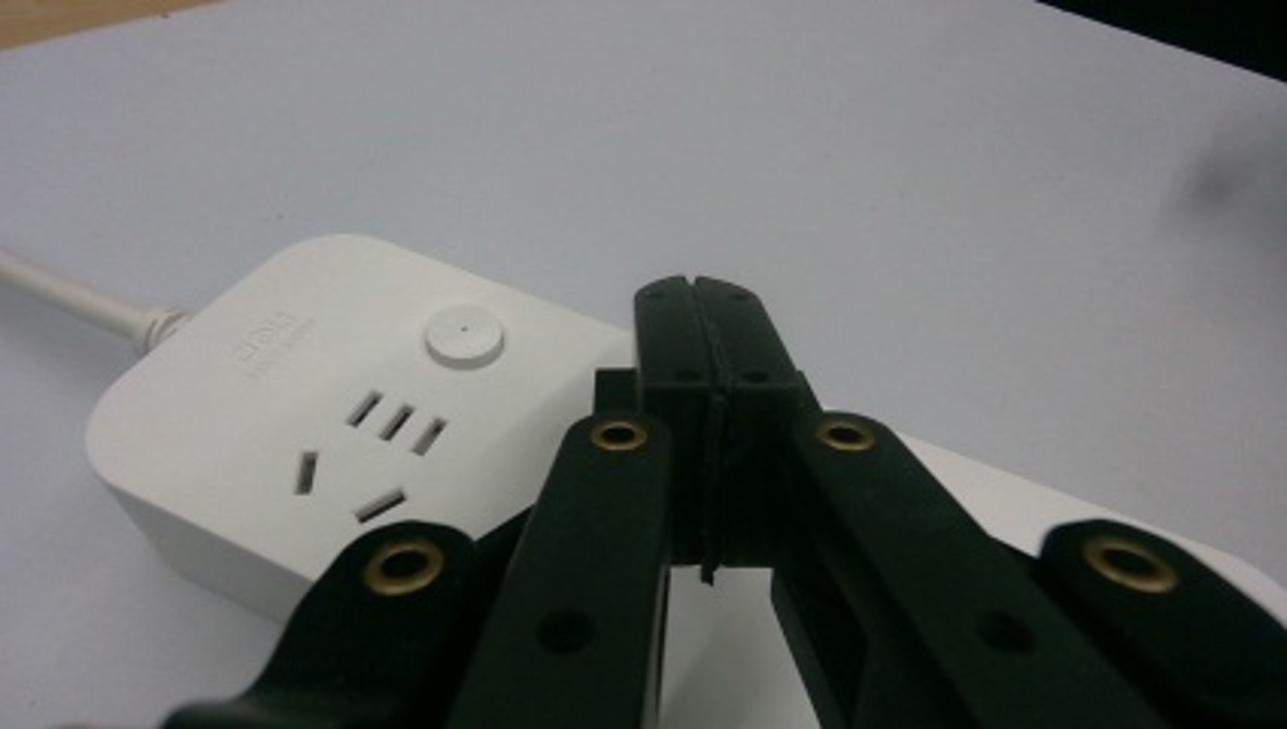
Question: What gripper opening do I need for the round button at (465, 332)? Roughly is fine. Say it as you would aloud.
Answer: Fourteen millimetres.

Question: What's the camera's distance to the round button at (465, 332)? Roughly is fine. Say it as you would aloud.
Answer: One hundred twenty-five millimetres.

